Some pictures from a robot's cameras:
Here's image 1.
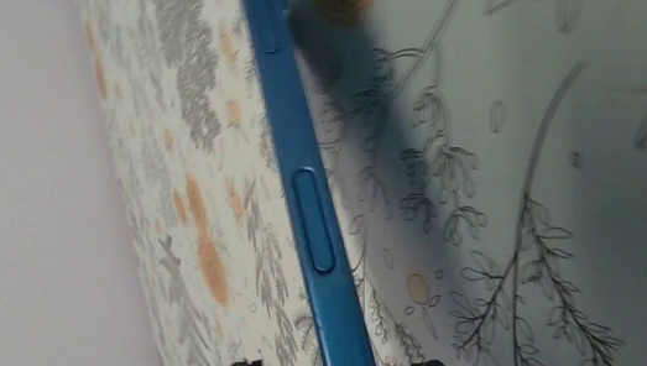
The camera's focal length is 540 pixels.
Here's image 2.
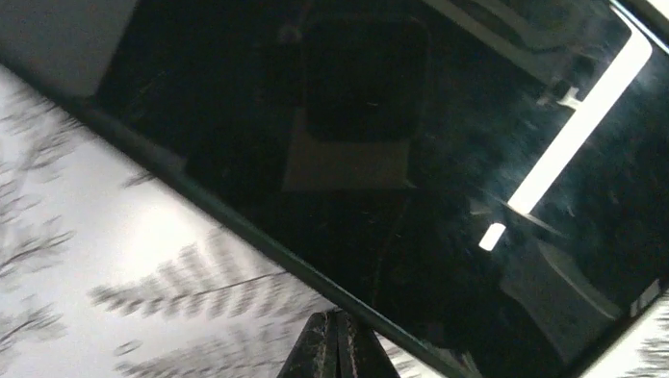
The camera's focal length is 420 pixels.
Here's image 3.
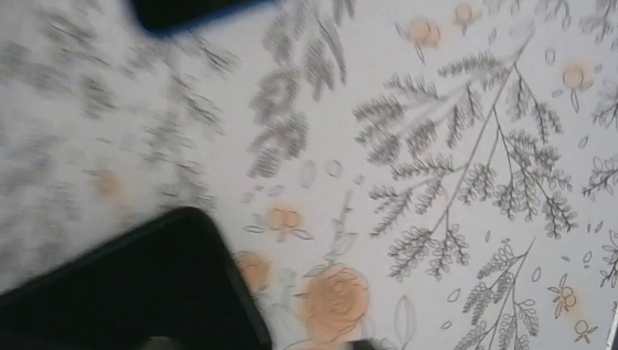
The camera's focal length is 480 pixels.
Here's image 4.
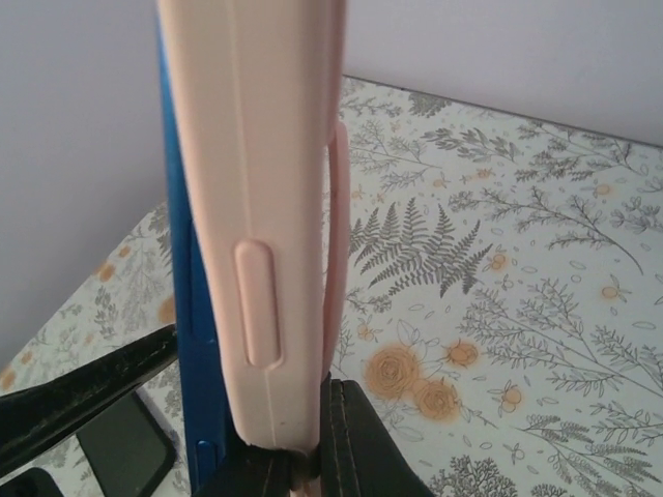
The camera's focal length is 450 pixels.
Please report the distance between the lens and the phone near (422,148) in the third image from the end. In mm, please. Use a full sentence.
The camera is separated from the phone near (422,148) in the third image from the end by 82mm.
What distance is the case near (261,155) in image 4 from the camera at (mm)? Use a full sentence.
The case near (261,155) in image 4 has a depth from the camera of 40mm.
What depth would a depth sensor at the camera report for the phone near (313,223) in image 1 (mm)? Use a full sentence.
The phone near (313,223) in image 1 lies at roughly 86mm from the camera.
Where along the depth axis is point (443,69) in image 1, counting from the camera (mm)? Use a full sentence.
Point (443,69) in image 1 has a depth from the camera of 125mm.
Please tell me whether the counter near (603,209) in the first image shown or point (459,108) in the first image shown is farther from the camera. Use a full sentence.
Ranking the counter near (603,209) in the first image shown and point (459,108) in the first image shown by depth, the farther comes out as point (459,108) in the first image shown.
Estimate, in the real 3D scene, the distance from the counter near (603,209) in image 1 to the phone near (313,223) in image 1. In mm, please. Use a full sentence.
The vector from the counter near (603,209) in image 1 to the phone near (313,223) in image 1 has a length of 54mm.
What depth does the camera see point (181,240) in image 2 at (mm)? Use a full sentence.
Point (181,240) in image 2 is at a depth of 92mm.
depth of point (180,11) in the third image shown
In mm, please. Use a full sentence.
The depth of point (180,11) in the third image shown is 191mm.
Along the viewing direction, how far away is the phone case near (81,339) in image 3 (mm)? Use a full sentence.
The phone case near (81,339) in image 3 is at a depth of 180mm.
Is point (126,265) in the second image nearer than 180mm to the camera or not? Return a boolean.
true
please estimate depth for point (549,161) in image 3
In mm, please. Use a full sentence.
The camera depth at point (549,161) in image 3 is 219mm.
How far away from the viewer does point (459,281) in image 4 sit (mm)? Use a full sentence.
From where the picture was taken, point (459,281) in image 4 is about 370mm away.
